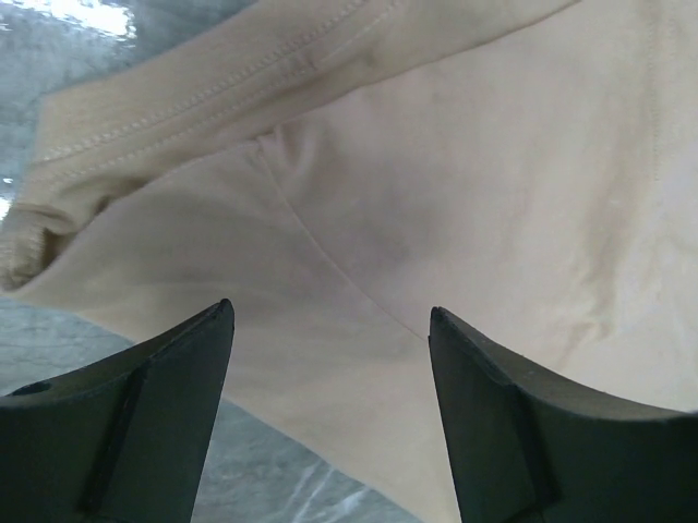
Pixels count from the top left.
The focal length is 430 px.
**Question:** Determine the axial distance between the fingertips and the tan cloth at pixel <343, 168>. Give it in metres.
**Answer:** 0.052m

